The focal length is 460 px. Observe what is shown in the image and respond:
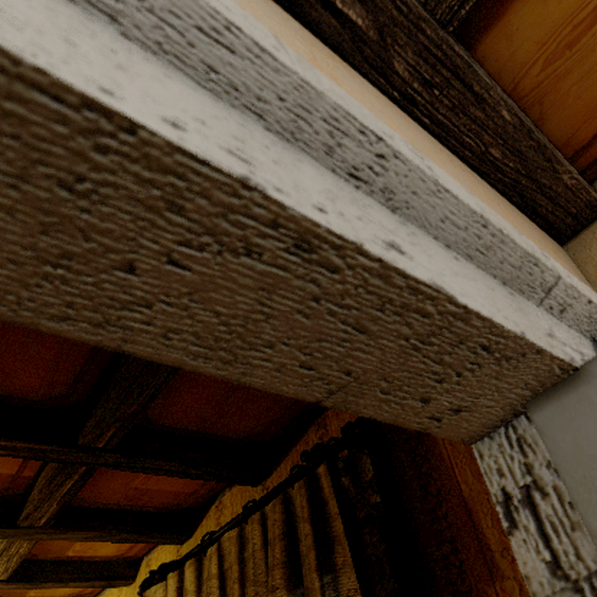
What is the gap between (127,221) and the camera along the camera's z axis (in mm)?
364

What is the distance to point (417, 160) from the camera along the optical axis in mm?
516

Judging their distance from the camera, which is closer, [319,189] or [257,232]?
[257,232]

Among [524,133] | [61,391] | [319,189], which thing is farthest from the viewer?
[61,391]

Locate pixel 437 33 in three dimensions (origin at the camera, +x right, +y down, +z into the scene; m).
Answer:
(0.28, -0.52, 0.93)

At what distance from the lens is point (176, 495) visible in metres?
2.57

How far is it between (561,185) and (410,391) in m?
0.96

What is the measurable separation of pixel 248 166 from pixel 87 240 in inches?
5.3

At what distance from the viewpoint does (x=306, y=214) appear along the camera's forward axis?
14.8 inches

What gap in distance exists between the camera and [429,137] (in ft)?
3.42

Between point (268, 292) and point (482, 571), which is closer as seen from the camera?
point (268, 292)

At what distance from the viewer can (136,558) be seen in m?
3.21

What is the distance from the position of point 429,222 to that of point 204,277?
10.9 inches

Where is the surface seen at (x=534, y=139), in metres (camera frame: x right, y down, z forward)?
(0.59, -0.39, 1.11)

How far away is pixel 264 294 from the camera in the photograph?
0.43m

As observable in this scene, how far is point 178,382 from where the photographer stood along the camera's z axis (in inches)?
72.7

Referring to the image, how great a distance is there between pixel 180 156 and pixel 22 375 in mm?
1670

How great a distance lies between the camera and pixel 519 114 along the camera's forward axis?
107 centimetres

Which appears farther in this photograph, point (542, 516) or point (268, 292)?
point (542, 516)

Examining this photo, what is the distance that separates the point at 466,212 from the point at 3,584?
11.5 feet

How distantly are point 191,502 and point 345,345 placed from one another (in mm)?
2534

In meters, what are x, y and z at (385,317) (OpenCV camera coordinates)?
(0.09, 0.02, 0.47)

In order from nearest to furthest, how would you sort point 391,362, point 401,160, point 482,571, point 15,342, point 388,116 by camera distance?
point 401,160, point 391,362, point 388,116, point 482,571, point 15,342
